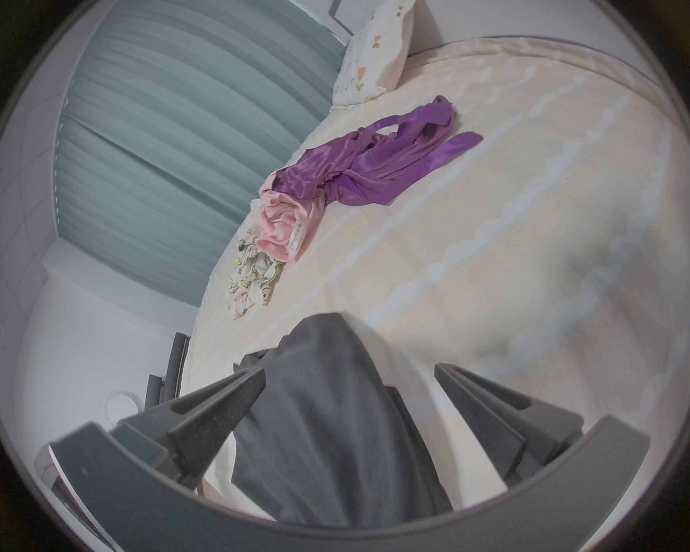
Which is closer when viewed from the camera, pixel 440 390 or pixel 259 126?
pixel 440 390

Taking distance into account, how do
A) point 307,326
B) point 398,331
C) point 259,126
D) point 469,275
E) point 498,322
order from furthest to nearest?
point 259,126 → point 307,326 → point 398,331 → point 469,275 → point 498,322

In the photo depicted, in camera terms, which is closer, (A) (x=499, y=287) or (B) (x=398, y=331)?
(A) (x=499, y=287)

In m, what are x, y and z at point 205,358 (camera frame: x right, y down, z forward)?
(-0.515, 0.303, 0.558)

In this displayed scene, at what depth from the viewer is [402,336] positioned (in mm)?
132

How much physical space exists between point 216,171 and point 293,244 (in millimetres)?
1538

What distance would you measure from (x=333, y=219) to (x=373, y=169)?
0.313ft

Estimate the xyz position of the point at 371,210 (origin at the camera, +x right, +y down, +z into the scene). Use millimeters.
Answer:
(33, -82, 223)

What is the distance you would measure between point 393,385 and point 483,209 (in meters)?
0.151

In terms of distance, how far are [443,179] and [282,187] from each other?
9.91 inches

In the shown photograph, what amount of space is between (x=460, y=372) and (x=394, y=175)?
8.09 inches

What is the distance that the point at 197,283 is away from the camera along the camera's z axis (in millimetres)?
1996

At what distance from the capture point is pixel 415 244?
0.516 ft

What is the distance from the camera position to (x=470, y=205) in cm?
13.1

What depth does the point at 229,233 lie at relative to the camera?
5.355 ft

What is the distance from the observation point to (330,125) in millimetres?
641

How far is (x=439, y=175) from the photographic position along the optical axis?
16.6 centimetres

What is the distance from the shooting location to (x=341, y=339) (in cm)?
14.7

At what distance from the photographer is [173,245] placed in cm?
155.5

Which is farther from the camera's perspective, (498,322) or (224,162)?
(224,162)

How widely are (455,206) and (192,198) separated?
1.941 m

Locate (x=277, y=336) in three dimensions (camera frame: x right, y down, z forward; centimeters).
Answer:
(-9.7, 8.7, 25.6)

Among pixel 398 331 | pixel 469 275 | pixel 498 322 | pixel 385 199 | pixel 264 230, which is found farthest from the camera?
pixel 264 230
